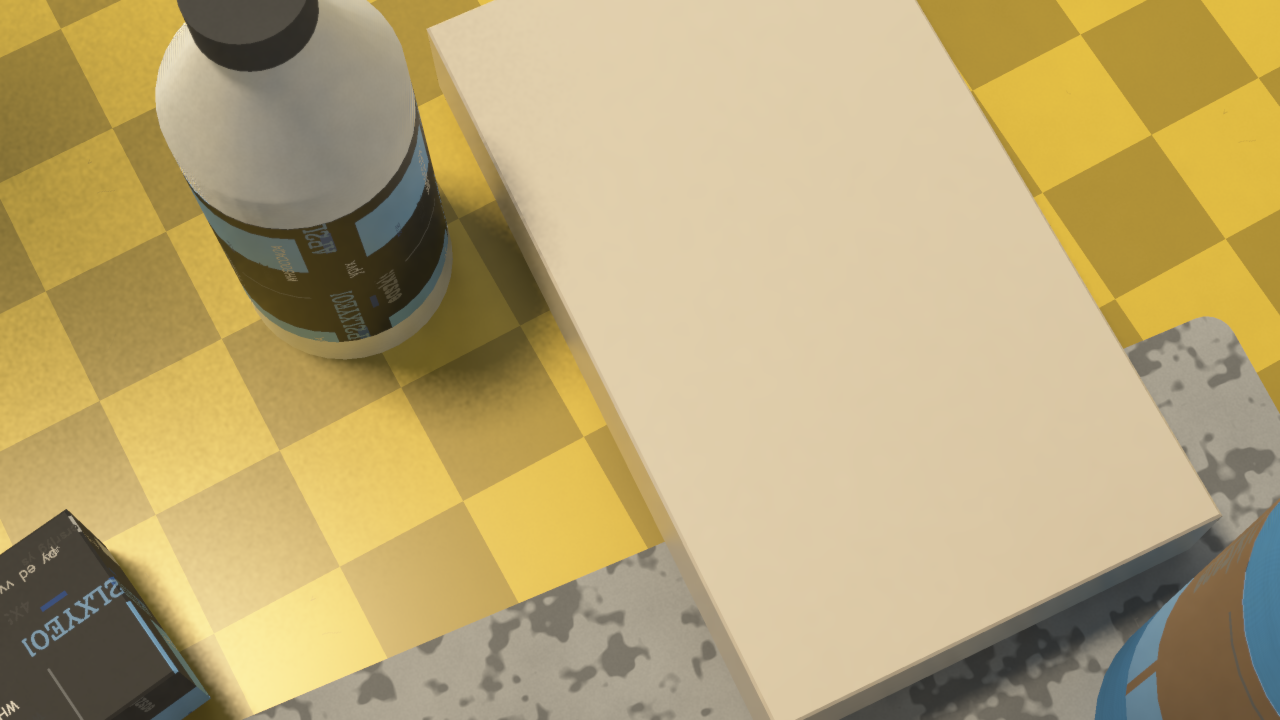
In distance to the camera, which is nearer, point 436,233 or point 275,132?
point 275,132

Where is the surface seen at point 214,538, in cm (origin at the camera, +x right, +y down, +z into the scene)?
(-12.1, 5.1, 57.7)

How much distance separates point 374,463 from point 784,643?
136 millimetres

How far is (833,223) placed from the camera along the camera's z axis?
56.4cm

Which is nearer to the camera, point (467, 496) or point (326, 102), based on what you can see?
point (326, 102)

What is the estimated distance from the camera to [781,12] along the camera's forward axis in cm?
58.6

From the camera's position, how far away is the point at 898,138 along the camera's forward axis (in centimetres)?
57.2

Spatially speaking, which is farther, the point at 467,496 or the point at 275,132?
the point at 467,496

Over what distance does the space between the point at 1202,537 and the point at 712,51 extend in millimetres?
196

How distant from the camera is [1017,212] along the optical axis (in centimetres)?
56.4

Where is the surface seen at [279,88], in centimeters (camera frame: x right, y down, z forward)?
(-8.3, -6.3, 46.6)

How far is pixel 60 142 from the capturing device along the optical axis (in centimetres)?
61.9

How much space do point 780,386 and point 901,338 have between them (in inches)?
1.42

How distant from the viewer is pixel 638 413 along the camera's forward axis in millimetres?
546

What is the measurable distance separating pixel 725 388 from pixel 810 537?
0.047 metres

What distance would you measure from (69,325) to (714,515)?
20.5cm

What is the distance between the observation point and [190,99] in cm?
47.8

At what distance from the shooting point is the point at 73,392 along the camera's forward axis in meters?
0.592

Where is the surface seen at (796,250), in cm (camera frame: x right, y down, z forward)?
(4.3, -3.0, 56.1)

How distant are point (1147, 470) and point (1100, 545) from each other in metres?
0.025

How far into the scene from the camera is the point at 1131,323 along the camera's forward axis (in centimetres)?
59.6
